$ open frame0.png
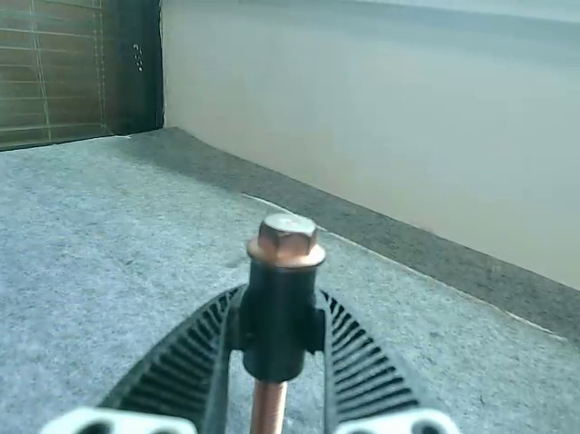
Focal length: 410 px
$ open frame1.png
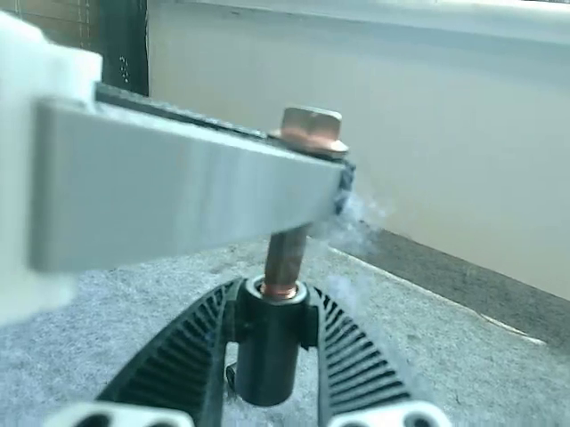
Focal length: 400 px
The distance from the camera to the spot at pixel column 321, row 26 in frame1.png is 50.5 cm.
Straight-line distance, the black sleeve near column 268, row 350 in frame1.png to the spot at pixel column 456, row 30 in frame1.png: 41.2 cm.
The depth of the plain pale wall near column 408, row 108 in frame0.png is 47.5 cm.
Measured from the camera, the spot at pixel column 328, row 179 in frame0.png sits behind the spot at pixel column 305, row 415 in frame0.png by 32.3 cm.
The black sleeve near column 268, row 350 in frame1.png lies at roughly 11.1 cm from the camera.
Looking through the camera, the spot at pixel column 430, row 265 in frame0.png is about 42.8 cm away.
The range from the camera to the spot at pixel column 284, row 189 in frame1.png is 7.8 cm.
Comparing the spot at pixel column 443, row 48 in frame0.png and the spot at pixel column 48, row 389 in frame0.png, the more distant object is the spot at pixel column 443, row 48 in frame0.png.
